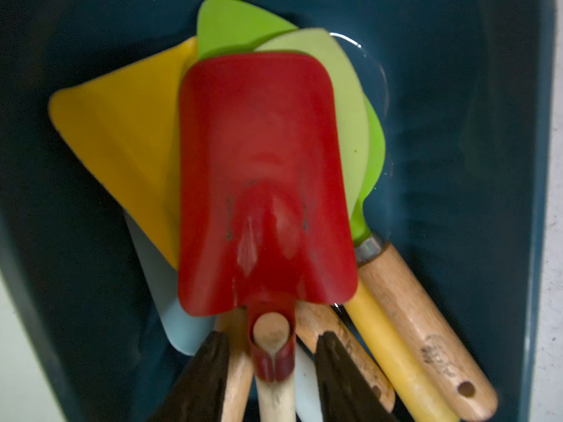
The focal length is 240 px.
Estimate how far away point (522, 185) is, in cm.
8.5
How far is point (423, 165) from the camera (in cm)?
12.0
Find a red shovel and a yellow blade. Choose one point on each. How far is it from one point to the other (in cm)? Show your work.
Red shovel: pixel (267, 247), depth ~ 8.1 cm
Yellow blade: pixel (113, 116), depth ~ 8.4 cm
Gap across the image ~ 7.0 cm
Depth gap = 8.4 - 8.1 = 0.3 cm
Total distance = sqrt(gap across the image**2 + depth gap**2) = sqrt(7.0**2 + 0.3**2) = 7.0 cm
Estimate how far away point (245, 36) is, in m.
0.090
